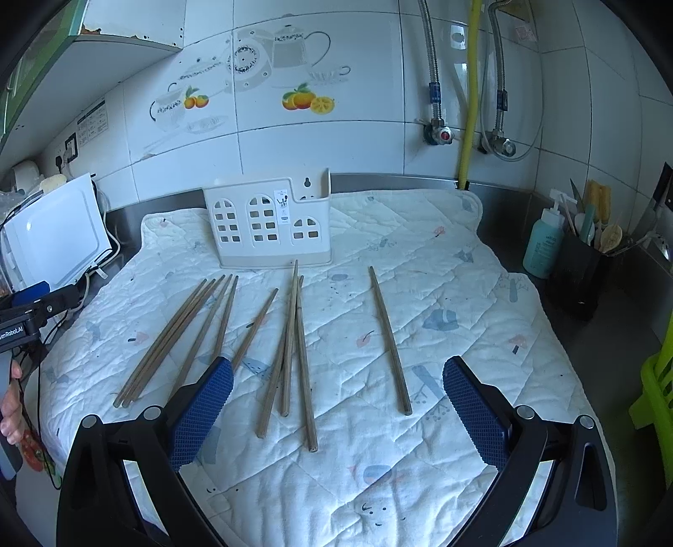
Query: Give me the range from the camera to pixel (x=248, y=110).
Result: About 40.6 centimeters
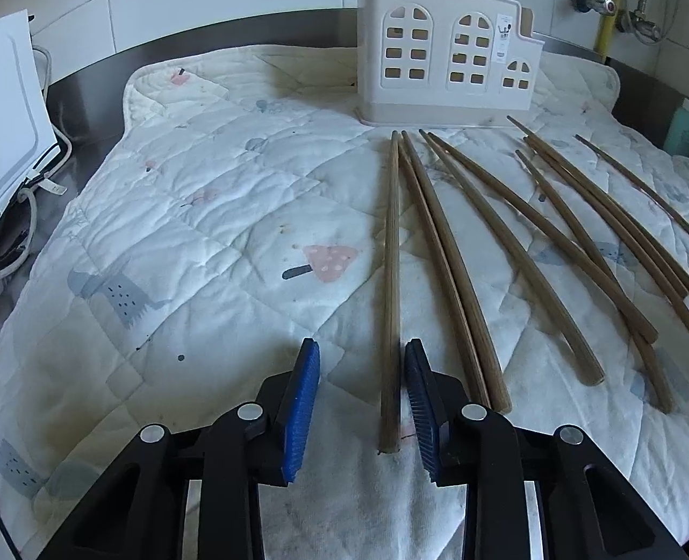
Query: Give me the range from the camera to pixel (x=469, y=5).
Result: About 19.8 centimeters
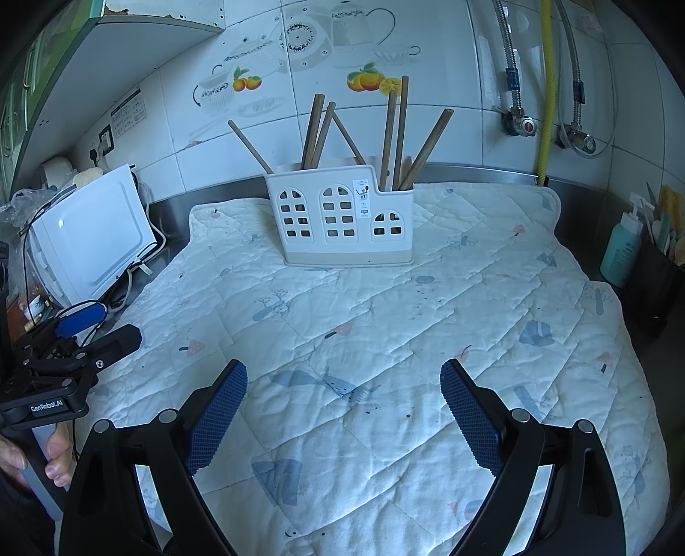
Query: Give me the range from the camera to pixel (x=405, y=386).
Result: About 21.0 centimeters
